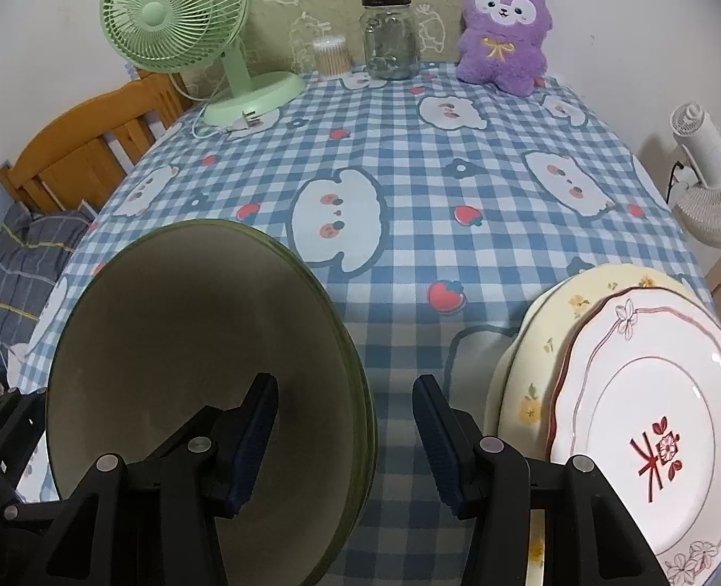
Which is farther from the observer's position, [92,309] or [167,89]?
[167,89]

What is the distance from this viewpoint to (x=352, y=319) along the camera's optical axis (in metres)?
0.197

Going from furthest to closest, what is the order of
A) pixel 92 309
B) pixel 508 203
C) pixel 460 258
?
pixel 508 203 → pixel 460 258 → pixel 92 309

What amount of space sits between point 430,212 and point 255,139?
246mm

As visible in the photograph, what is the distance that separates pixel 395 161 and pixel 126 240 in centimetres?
29.1

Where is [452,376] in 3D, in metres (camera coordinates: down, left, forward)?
(0.046, -0.051, 0.169)

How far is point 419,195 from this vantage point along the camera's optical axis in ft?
0.833

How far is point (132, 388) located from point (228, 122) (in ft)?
1.365

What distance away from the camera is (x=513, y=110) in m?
0.337

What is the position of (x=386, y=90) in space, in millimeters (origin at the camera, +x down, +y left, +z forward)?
(-286, -40, 392)

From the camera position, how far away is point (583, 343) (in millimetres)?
119

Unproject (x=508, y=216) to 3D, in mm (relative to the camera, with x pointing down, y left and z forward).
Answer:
(-60, -116, 231)

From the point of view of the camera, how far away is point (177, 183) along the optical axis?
323 millimetres

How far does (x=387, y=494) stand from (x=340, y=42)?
54.2 centimetres

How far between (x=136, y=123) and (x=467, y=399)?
0.792 metres

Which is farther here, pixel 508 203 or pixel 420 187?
pixel 420 187

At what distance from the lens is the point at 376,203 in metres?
0.253

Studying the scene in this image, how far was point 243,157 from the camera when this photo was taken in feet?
1.077

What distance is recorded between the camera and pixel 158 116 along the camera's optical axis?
50.9cm

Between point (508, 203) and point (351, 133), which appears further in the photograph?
point (351, 133)

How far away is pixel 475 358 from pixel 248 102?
439 mm

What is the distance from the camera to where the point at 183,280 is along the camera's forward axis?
0.367ft

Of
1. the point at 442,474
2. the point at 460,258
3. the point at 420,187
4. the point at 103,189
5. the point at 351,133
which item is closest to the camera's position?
the point at 442,474
